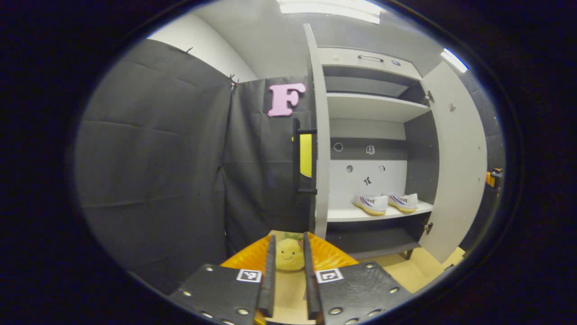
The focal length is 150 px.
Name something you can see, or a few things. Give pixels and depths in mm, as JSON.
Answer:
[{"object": "plush toy", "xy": [289, 256], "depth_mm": 608}]

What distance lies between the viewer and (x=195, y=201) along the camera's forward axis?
0.82 m

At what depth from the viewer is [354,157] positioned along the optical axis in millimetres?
733

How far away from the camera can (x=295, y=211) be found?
3.581ft

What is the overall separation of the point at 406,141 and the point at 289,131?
2.735 ft

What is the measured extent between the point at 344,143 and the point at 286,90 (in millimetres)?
727

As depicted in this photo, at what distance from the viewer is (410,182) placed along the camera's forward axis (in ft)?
1.90

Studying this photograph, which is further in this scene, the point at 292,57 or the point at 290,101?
the point at 292,57

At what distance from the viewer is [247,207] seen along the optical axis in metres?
1.14

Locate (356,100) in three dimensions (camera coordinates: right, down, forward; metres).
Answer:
(0.281, -0.294, 0.481)

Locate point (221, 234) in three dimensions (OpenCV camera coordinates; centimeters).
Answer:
(-57.4, 69.2, 102.5)

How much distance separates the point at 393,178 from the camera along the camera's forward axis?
0.67m

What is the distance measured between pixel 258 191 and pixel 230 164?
336 mm

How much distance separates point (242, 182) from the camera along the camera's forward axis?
1.11m

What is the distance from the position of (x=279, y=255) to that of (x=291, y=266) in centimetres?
9.9

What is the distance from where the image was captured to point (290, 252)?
0.62m

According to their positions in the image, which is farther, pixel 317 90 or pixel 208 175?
pixel 208 175

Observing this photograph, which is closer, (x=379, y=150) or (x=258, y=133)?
(x=379, y=150)
